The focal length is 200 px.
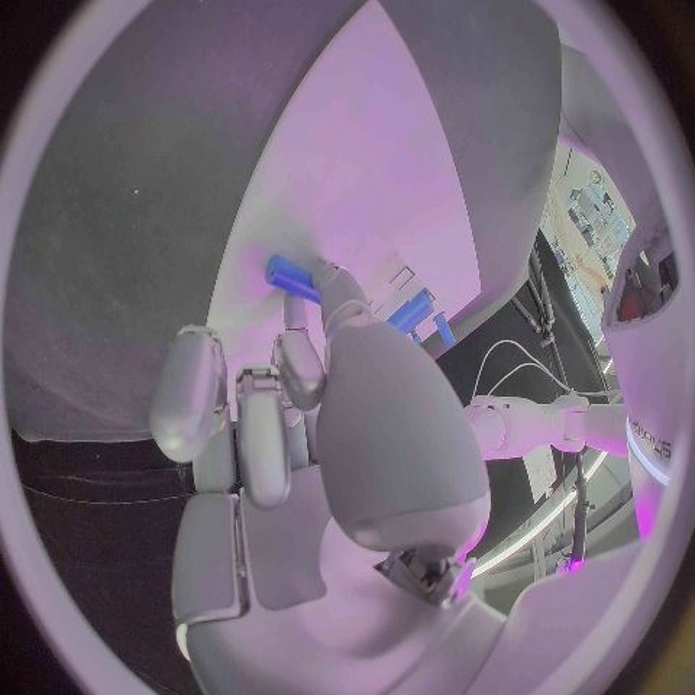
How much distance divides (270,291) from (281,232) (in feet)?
0.125

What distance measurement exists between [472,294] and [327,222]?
320 mm

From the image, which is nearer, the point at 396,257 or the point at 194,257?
the point at 194,257

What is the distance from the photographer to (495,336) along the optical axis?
2.010 feet

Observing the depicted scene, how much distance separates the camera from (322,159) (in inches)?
2.86

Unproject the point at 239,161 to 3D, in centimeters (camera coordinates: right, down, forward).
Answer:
(-4.2, -6.2, 6.1)

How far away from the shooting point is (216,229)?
7.9cm

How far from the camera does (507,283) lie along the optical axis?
14.62 inches

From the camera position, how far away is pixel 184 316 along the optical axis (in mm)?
106

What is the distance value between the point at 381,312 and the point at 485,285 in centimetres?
27.5

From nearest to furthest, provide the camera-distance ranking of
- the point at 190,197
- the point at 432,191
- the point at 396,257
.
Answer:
the point at 190,197 < the point at 432,191 < the point at 396,257

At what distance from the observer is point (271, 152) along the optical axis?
62 millimetres

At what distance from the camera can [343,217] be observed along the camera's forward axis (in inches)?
4.04

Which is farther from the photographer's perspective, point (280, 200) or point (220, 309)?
point (220, 309)

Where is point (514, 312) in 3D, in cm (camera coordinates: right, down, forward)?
(65.0, -10.3, 56.1)

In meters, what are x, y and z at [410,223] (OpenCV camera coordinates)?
(0.049, -0.070, 0.124)

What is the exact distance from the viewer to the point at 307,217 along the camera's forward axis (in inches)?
3.68

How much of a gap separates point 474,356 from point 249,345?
791mm

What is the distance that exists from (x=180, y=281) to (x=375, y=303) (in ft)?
0.477

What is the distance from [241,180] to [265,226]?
0.075 feet

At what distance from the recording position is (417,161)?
0.286ft

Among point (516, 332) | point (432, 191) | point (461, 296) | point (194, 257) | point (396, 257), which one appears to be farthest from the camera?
point (516, 332)

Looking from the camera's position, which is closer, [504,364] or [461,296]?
[461,296]
